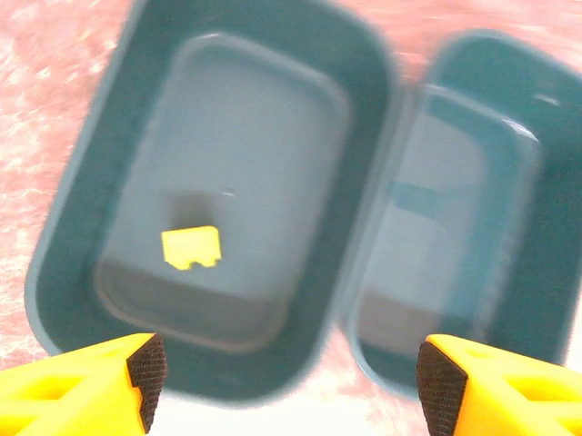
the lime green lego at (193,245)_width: 2 cm
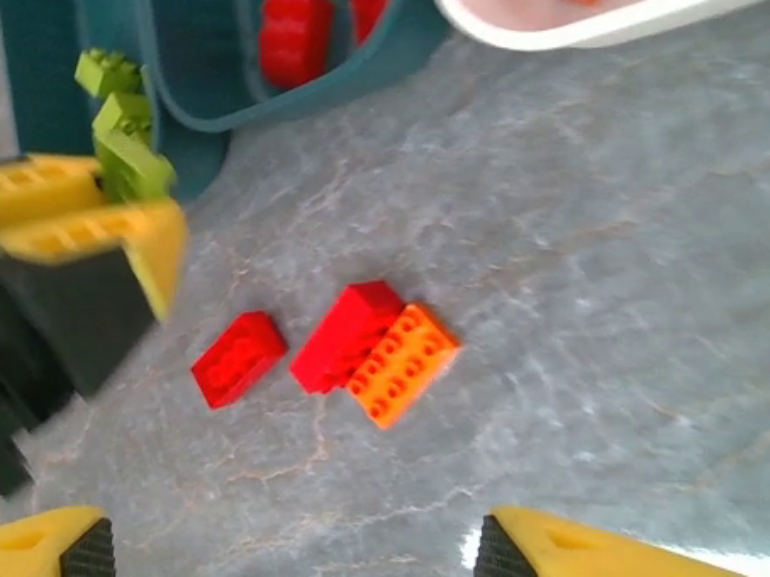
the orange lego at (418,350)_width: 3 cm
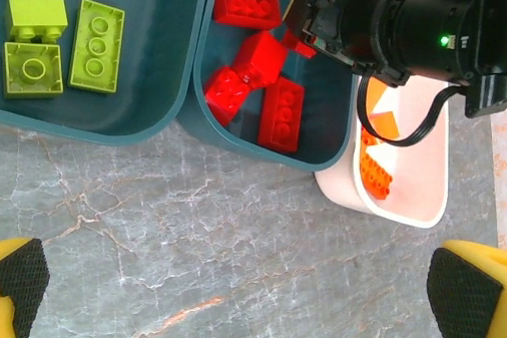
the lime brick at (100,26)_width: 3 cm
